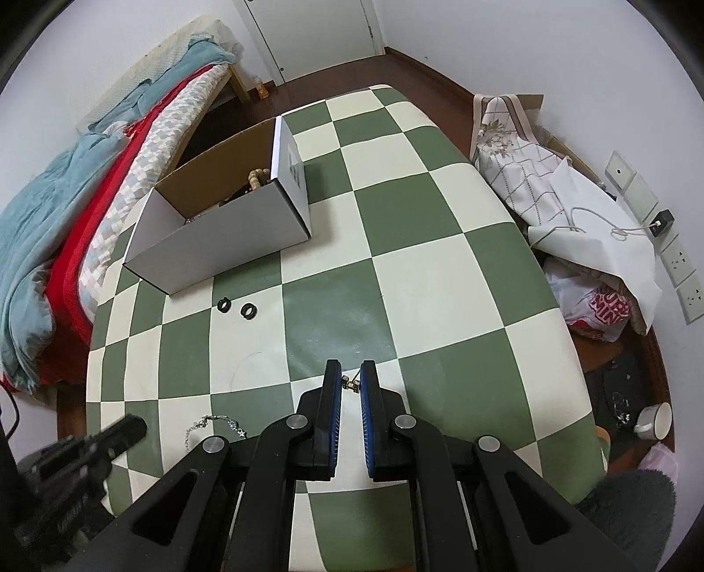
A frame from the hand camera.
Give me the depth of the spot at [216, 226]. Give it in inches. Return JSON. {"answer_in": 7.4}
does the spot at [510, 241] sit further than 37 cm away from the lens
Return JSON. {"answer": false}
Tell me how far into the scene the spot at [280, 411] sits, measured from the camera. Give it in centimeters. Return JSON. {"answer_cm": 17.3}
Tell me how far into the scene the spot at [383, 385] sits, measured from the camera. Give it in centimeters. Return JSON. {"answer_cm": 16.5}
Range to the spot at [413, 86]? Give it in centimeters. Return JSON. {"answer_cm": 116.1}
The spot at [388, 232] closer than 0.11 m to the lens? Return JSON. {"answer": false}
